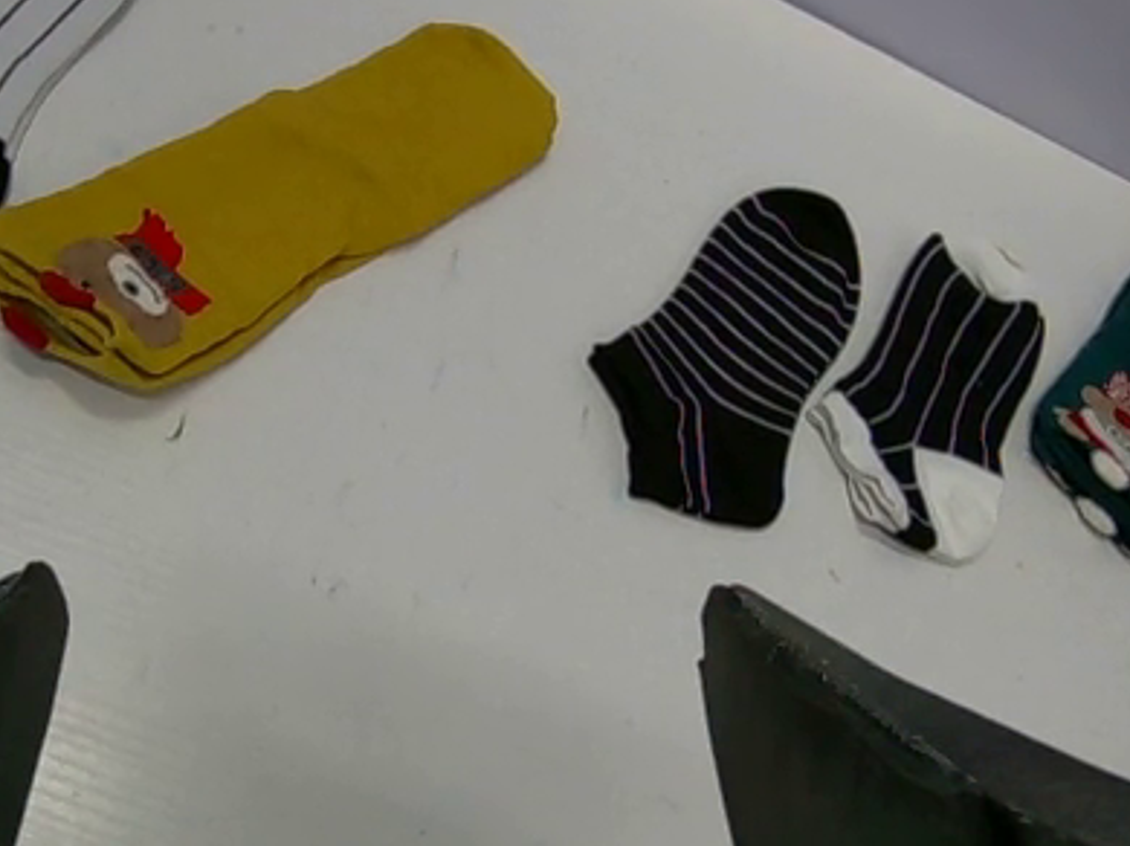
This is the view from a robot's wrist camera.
From the viewpoint of this photo, the yellow sock located at (149, 273) is 41.6cm away.
The yellow sock located at (149, 273) is roughly 8.1cm across.
